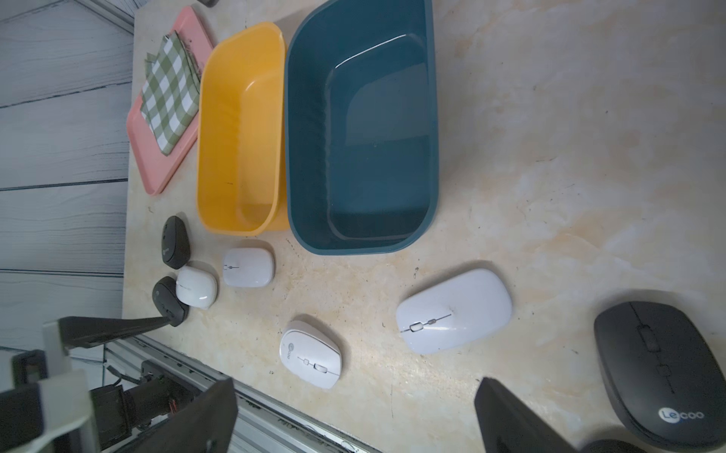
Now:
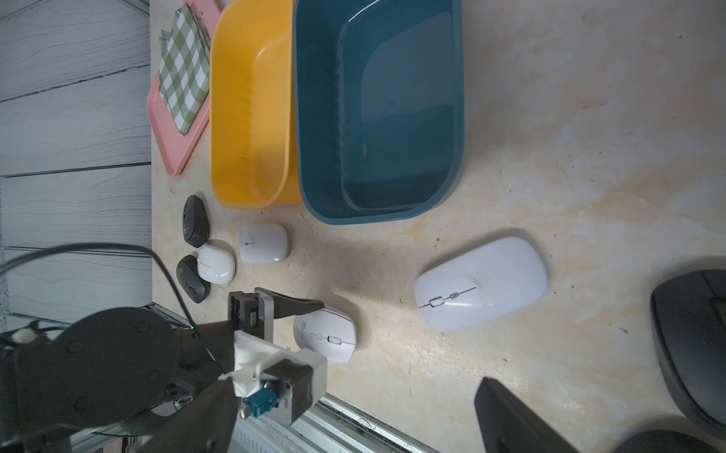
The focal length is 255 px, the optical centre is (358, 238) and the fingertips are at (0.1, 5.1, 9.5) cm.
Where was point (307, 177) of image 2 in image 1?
[296, 206]
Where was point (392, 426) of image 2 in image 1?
[375, 448]
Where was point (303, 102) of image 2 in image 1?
[294, 138]
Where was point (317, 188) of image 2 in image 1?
[304, 218]
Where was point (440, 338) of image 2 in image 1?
[420, 360]
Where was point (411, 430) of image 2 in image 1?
[392, 450]
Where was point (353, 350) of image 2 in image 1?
[338, 373]
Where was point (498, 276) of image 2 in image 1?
[471, 304]
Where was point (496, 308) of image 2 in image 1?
[469, 332]
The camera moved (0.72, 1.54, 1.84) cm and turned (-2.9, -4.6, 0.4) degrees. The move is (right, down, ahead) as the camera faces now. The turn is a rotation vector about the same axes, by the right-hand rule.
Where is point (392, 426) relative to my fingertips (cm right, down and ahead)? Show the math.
In image 1: (375, 448)
Lens distortion: small
With the camera's turn undone = (375, 448) rotated by (2.9, 4.6, -0.4) degrees = (396, 429)
Parallax in x = 396 - 392 = 4 px, too small to triangulate
Depth: about 29.1 cm
Right of the camera: about 4.0 cm
Down from the camera: about 20.1 cm
From the fingertips = (right, down, depth) - fingertips = (4.0, 20.1, 29.1) - (0.1, 5.1, 9.5) = (3.9, 15.0, 19.6) cm
Would closing now pinch that exact spot? no
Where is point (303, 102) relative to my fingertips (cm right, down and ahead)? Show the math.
In image 1: (294, 138)
Lens distortion: small
With the camera's turn undone = (294, 138) rotated by (2.9, 4.6, -0.4) degrees = (314, 125)
Parallax in y = 125 - 102 = 23 px
Pixels from centre = 125 - 238 = -113 px
Depth = (focal length * move down - pixels from centre * move ahead) / parallax = (255 * 1.54 - (-113) * 1.84) / 23 = (392.7 - (-207.92)) / 23 = 600.62 / 23 = 26.1 cm
Right of the camera: about -5.6 cm
Down from the camera: about -13.0 cm
From the fingertips = (right, down, depth) - fingertips = (-5.6, -13.0, 26.1) - (0.1, 5.1, 9.5) = (-5.7, -18.1, 16.6) cm
Would closing now pinch that exact spot? no
